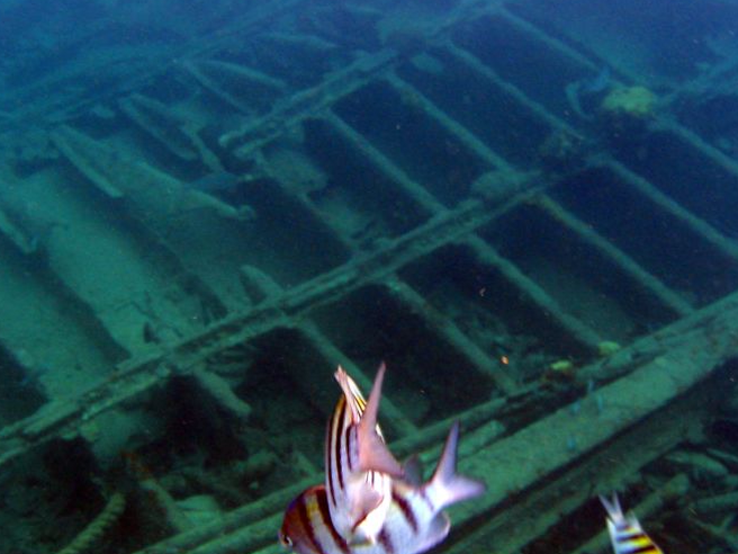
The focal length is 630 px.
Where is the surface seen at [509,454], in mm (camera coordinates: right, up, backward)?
(798, -1009, -3549)

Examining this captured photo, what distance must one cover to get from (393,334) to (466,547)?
209 centimetres

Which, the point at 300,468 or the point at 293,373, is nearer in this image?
the point at 300,468

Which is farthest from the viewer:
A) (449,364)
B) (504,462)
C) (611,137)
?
(611,137)

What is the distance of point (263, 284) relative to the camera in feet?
15.9

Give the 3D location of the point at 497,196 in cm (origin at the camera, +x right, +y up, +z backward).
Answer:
(116, 72, -567)

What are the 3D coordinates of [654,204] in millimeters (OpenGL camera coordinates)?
(2575, 655, -5646)

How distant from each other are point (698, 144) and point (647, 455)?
364cm

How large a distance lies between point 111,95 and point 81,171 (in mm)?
2071

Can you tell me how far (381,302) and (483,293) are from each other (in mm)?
1010

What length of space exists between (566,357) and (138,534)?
10.8 ft

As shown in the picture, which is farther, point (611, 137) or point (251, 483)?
point (611, 137)

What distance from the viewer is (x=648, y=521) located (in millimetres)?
3561

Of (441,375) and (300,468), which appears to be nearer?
(300,468)

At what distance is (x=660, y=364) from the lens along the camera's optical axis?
4.10m

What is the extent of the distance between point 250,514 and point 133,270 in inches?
127

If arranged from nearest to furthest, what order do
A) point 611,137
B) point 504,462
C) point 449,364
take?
point 504,462 < point 449,364 < point 611,137

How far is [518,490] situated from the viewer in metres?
3.36

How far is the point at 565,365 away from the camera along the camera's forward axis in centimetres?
404

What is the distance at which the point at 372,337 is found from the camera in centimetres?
518

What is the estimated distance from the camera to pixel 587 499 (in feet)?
11.7

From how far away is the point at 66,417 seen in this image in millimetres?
3997

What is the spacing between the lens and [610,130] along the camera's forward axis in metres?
6.27
